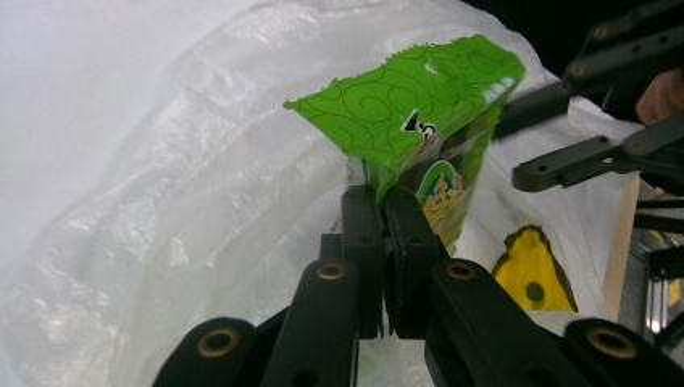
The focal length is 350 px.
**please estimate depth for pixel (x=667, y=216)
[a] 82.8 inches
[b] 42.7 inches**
[b]

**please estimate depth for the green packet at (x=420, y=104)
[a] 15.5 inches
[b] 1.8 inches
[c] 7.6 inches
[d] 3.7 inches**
[d]

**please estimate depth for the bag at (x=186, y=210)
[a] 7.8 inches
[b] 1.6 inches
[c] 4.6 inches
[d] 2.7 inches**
[a]

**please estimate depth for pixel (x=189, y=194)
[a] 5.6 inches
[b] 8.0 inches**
[b]

